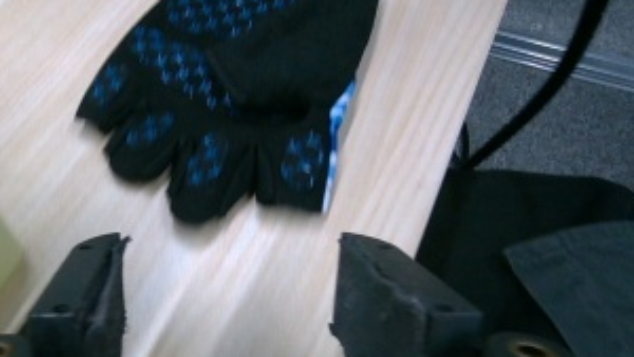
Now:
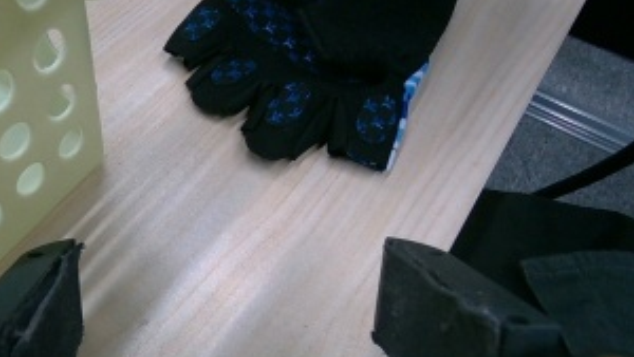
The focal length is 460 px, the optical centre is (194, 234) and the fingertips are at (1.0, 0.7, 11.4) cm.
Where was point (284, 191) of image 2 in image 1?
[218, 255]
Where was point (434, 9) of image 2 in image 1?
[351, 25]
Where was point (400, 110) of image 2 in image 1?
[328, 144]
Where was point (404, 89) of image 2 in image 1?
[330, 120]
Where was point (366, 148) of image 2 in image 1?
[296, 196]
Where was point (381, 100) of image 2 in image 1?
[305, 137]
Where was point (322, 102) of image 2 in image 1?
[242, 152]
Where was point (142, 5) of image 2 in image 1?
[52, 68]
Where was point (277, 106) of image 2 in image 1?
[197, 164]
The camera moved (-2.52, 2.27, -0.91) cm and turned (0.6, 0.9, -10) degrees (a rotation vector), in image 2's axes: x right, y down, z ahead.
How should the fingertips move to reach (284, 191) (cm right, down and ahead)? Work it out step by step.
In image 1: (218, 255)
Lens distortion: small
Without the rotation = (218, 255) rotated by (-0.6, -0.9, 10) degrees = (206, 263)
Parallax in x = 206 - 284 = -78 px
Pixels from centre = 206 - 194 = 12 px
Depth = (focal length * move right - pixels from centre * move ahead) / parallax = (460 * (-2.52) - 12 * (-0.91)) / (-78) = (-1159.2 - (-10.92)) / (-78) = -1148.28 / (-78) = 14.7 cm
Right of the camera = (x - centre x) * depth / focal length = (284 - 194) * 14.7 / 460 = 2.9 cm
Down from the camera = (y - centre y) * depth / focal length = (191 - 234) * 14.7 / 460 = -1.4 cm
From the fingertips = (right, down, depth) - fingertips = (2.9, -1.4, 14.7) - (1.0, 0.7, 11.4) = (1.9, -2.1, 3.3) cm
Would the fingertips close on that exact spot? no
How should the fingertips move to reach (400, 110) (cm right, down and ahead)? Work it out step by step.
In image 1: (328, 144)
Lens distortion: small
Without the rotation = (328, 144) rotated by (-0.6, -0.9, 10) degrees = (333, 173)
Parallax in x = 333 - 400 = -67 px
Pixels from centre = 333 - 194 = 139 px
Depth = (focal length * move right - pixels from centre * move ahead) / parallax = (460 * (-2.52) - 139 * (-0.91)) / (-67) = (-1159.2 - (-126.49)) / (-67) = -1032.71 / (-67) = 15.4 cm
Right of the camera = (x - centre x) * depth / focal length = (400 - 194) * 15.4 / 460 = 6.9 cm
Down from the camera = (y - centre y) * depth / focal length = (110 - 234) * 15.4 / 460 = -4.2 cm
From the fingertips = (right, down, depth) - fingertips = (6.9, -4.2, 15.4) - (1.0, 0.7, 11.4) = (5.9, -4.9, 4.0) cm
Would the fingertips close on that exact spot? no
